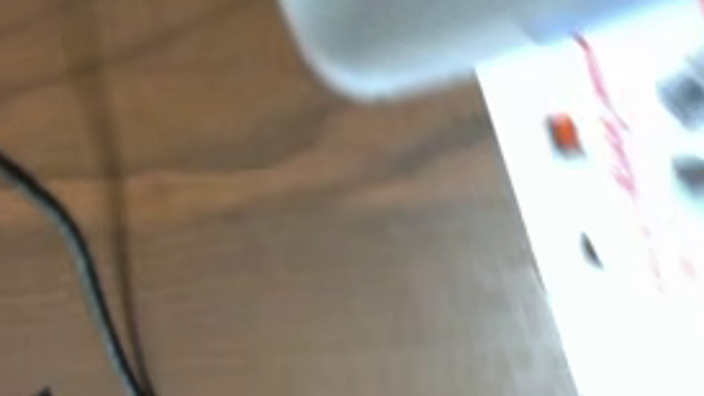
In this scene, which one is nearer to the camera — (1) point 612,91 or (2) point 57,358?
(1) point 612,91

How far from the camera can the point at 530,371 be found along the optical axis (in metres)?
0.201

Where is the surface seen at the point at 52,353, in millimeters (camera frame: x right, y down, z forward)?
(-99, 51, 299)

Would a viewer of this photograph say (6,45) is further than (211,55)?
Yes

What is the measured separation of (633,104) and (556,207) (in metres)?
0.026

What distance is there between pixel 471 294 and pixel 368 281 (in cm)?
2.8

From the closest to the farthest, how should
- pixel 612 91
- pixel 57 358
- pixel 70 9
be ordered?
1. pixel 612 91
2. pixel 70 9
3. pixel 57 358

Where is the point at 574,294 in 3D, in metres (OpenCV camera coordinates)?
(0.042, 0.018, 0.156)

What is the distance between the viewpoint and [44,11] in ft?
0.772

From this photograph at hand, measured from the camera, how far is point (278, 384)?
0.813 ft

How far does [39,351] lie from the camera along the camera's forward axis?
0.302 meters

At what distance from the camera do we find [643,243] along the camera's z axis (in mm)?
143

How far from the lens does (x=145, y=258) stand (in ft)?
0.837

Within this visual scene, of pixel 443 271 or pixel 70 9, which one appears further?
pixel 70 9

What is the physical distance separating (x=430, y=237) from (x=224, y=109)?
0.204ft

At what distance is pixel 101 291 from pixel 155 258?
30mm

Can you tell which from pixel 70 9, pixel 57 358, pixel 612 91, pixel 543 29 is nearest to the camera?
pixel 543 29

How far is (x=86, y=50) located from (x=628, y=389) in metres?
0.164

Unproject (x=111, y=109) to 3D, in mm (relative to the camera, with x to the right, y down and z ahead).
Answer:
(-65, -25, 237)

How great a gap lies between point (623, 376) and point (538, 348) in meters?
0.040

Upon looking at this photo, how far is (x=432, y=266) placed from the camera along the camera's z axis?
20.2 cm

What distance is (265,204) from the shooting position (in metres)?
0.222

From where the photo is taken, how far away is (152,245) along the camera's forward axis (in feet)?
0.824
